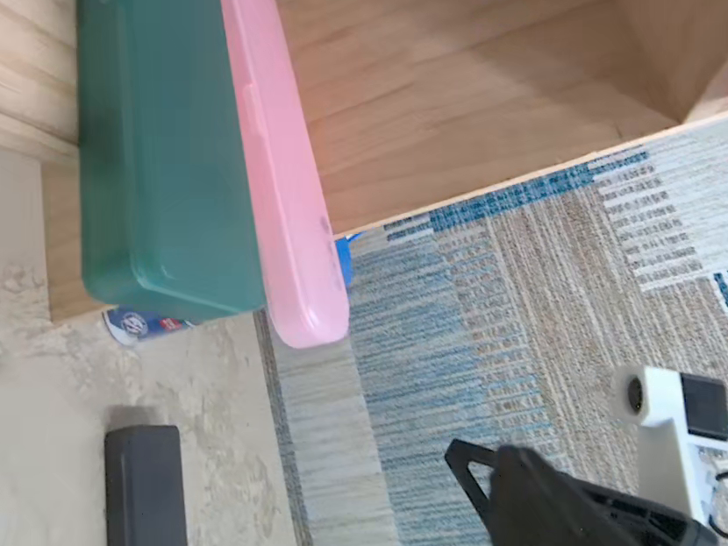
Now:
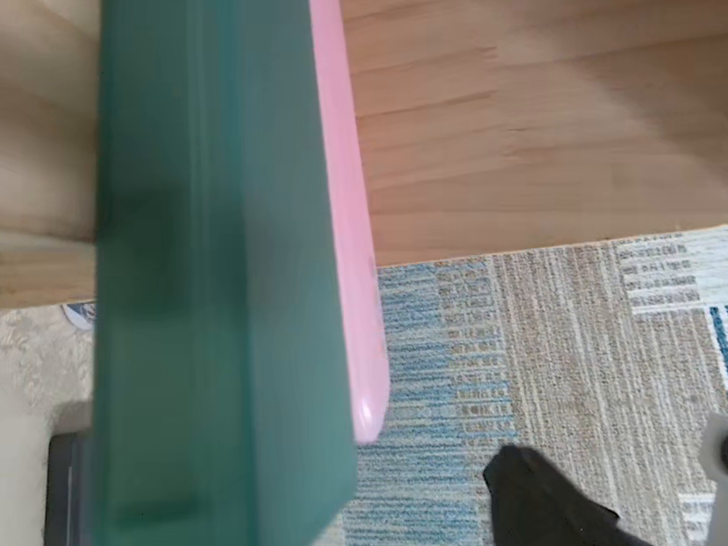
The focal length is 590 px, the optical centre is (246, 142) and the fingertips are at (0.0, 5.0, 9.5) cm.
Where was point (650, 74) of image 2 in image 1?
[524, 49]
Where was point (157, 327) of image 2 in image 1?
[104, 177]
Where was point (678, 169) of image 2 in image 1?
[553, 116]
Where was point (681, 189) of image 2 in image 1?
[556, 131]
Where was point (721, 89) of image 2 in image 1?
[577, 51]
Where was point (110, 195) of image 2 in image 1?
[85, 122]
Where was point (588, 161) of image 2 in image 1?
[486, 123]
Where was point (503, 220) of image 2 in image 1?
[428, 178]
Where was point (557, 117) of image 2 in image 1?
[460, 94]
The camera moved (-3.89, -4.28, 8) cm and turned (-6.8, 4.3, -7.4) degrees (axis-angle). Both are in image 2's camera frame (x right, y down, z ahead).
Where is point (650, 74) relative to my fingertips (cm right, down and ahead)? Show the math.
Same point in image 1: (524, 49)
Lens distortion: small
With the camera's turn undone = (524, 49) rotated by (6.8, -4.3, 7.4) degrees = (491, 14)
Disparity in x = 491 - 650 = -159 px
Pixels from centre = 491 - 246 = 245 px
Depth = (focal length · move right - pixels from centre · move ahead) / disparity = (590 · (-3.89) - 245 · 8) / (-159) = (-2295.1 - 1960) / (-159) = -4255.1 / (-159) = 26.8 cm
Right of the camera ≈ 18.4 cm
Down from the camera ≈ -2.9 cm
Offset = (right, down, depth) - fingertips = (18.4, -2.9, 26.8) - (0.0, 5.0, 9.5) = (18.4, -7.9, 17.3) cm
If I closed now, would that point be between the fingertips? no
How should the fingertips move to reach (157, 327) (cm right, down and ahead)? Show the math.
Same point in image 1: (104, 177)
Lens distortion: small
With the camera's turn undone = (104, 177) rotated by (6.8, -4.3, 7.4) degrees = (57, 85)
Disparity in y = 85 - 327 = -242 px
Pixels from centre = 85 - 142 = -57 px
Depth = (focal length · move down - pixels from centre · move ahead) / disparity = (590 · (-4.28) - (-57) · 8) / (-242) = (-2525.2 - (-456)) / (-242) = -2069.2 / (-242) = 8.6 cm
Right of the camera ≈ -1.3 cm
Down from the camera ≈ 2.5 cm
Offset = (right, down, depth) - fingertips = (-1.3, 2.5, 8.6) - (0.0, 5.0, 9.5) = (-1.3, -2.5, -0.9) cm
If I closed now, would that point be between the fingertips? no
